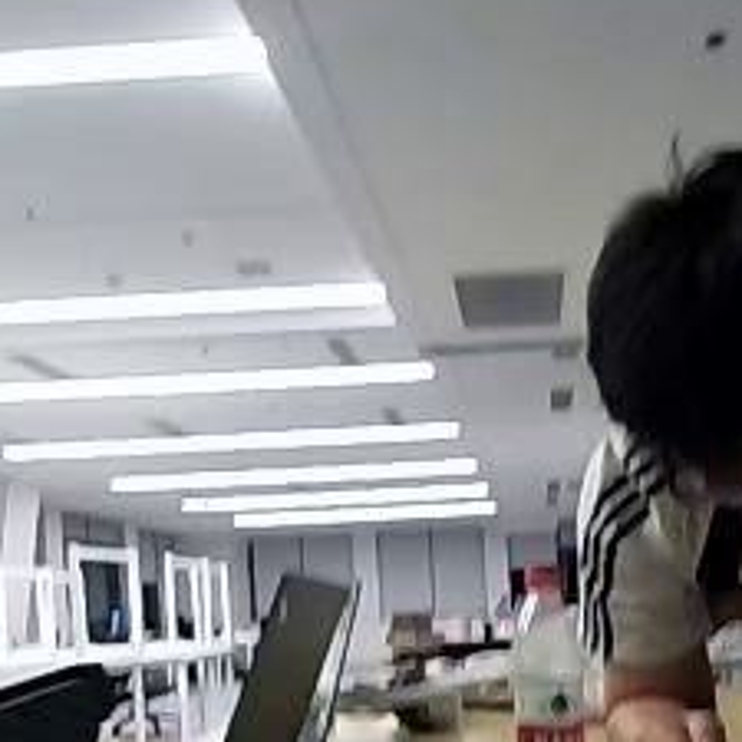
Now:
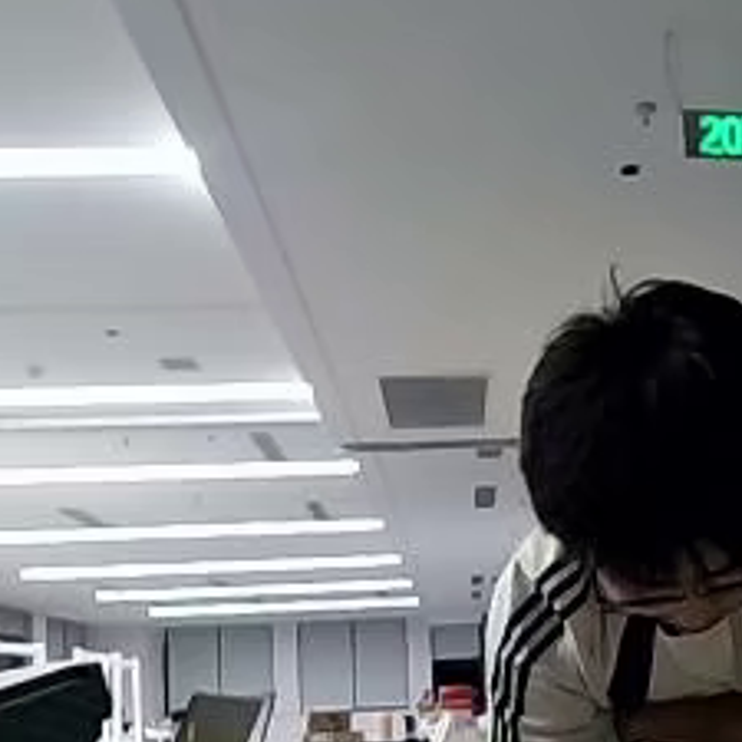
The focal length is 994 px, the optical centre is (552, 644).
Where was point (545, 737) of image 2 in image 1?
[636, 612]
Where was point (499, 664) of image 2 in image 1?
[588, 541]
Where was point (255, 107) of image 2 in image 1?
out of view
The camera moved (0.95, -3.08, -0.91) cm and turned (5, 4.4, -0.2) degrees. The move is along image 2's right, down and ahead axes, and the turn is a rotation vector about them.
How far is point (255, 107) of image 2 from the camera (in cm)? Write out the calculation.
Match in image 1: out of view, so can't triangulate
Depth ~ 274.6 cm
